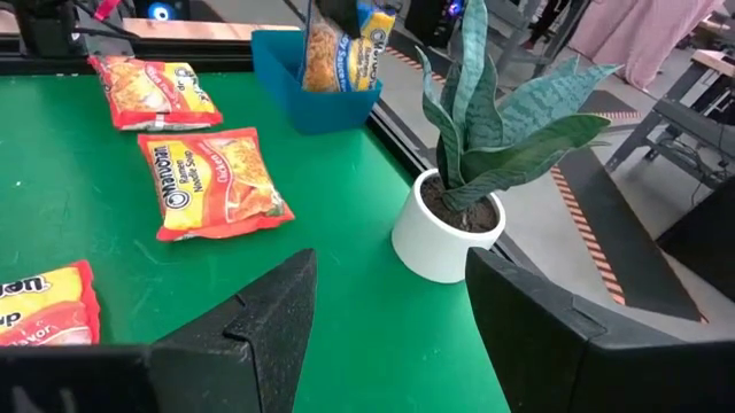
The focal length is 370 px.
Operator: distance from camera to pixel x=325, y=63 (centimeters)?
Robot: 46.9 cm
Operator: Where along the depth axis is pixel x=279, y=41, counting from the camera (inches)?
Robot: 21.4 in
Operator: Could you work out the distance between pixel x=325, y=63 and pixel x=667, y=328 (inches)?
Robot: 77.0 in
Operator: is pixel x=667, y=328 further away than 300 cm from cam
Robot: no
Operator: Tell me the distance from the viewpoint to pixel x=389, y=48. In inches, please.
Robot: 122.9 in
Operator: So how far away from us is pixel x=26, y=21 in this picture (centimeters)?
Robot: 41.5 cm
